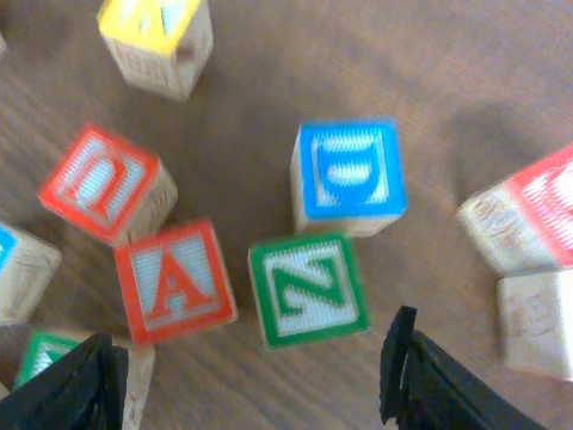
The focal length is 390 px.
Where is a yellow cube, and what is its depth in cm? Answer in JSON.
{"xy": [155, 30], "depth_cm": 13.4}
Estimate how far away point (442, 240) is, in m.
0.141
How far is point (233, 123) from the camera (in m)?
0.157
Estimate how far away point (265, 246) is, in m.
0.115
